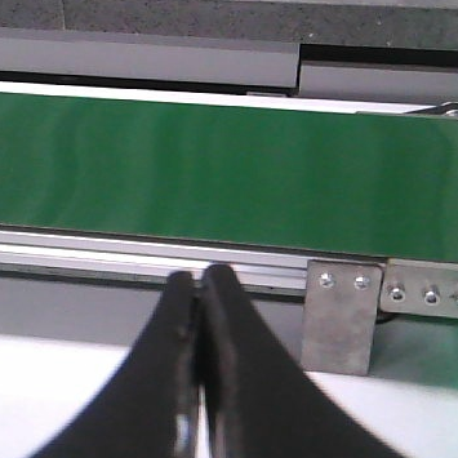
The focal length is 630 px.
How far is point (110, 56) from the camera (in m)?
0.63
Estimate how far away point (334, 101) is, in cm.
61.4
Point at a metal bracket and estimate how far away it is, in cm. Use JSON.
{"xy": [343, 289], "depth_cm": 29.9}
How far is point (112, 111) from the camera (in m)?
0.42
